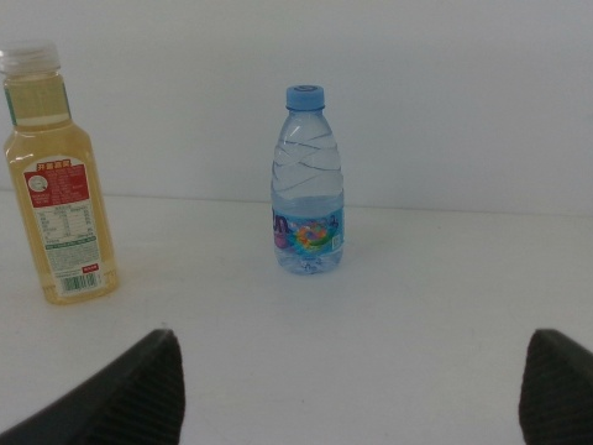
**Question:** distance camera the bottle at column 47, row 146
1) 171.7 cm
2) 106.4 cm
3) 65.9 cm
4) 40.8 cm
**Answer:** 4) 40.8 cm

**Question:** Roughly how long would you say the bottle at column 47, row 146 is?
1) 44.5 cm
2) 20.4 cm
**Answer:** 2) 20.4 cm

